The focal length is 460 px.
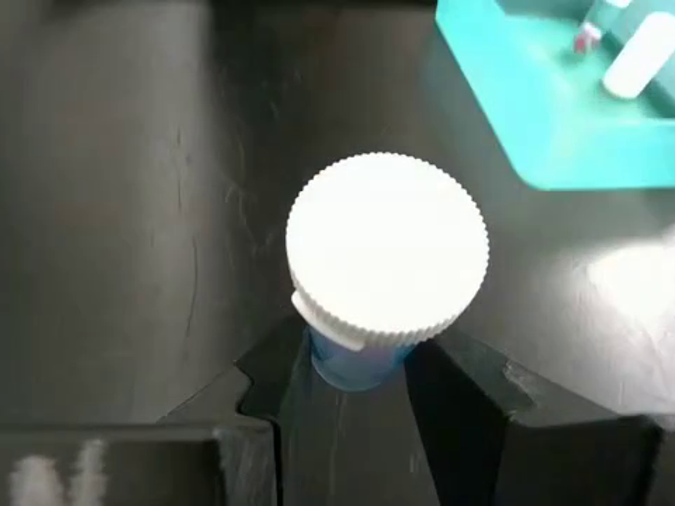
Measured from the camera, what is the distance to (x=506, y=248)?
288 millimetres

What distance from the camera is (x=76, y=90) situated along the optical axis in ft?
1.02

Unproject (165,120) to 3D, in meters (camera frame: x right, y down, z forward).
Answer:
(-0.118, -0.091, 0.306)

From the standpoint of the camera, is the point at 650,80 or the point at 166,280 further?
the point at 650,80

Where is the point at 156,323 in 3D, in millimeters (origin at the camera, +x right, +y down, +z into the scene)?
(-90, 35, 223)

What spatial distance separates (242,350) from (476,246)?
0.18 meters

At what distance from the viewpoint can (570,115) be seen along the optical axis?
28.0 cm

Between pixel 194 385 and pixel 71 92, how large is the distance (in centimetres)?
23.2

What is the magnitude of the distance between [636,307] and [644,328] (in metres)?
0.01

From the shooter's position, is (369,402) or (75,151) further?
(75,151)

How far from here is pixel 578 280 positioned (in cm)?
28.2

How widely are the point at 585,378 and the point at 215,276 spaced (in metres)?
0.20

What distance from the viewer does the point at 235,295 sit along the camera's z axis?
239 mm

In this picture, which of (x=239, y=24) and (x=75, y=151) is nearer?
(x=75, y=151)

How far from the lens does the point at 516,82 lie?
319 millimetres

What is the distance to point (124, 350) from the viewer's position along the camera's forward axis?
213 millimetres

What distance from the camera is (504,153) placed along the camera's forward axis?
341 millimetres

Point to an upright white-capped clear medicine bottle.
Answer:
(387, 267)
